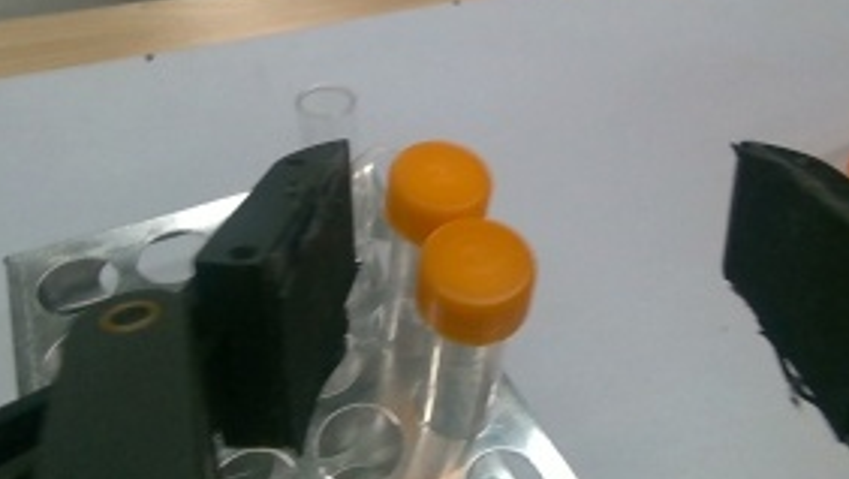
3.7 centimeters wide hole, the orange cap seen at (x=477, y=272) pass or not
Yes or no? yes
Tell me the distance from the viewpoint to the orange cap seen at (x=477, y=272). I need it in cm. 11.1
